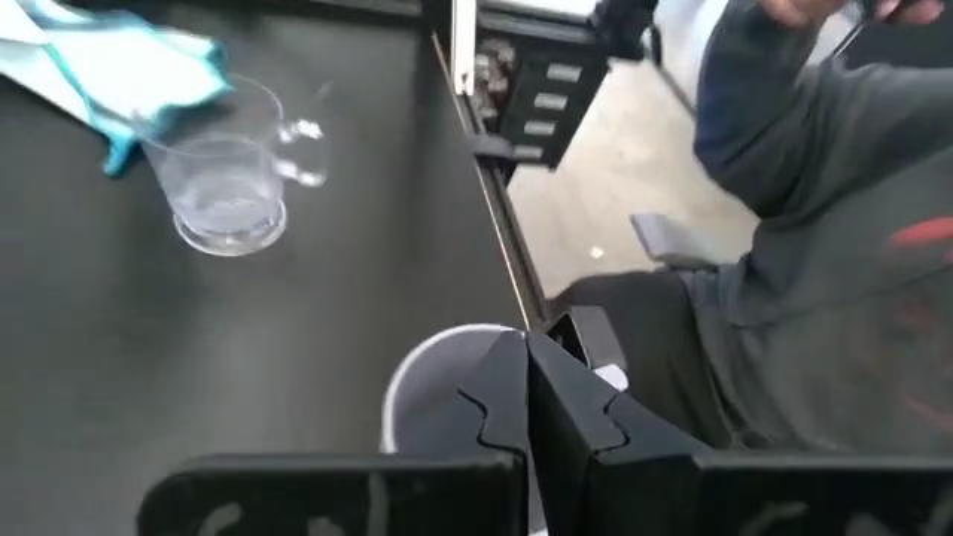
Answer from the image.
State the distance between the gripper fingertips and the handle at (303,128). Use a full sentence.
The gap between the jaw tips and the handle at (303,128) is about 34.6 cm.
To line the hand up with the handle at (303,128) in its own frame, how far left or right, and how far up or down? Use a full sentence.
Aligning the claw with the handle at (303,128) in the tool frame takes 15.5 cm to the left and 3.2 cm up.
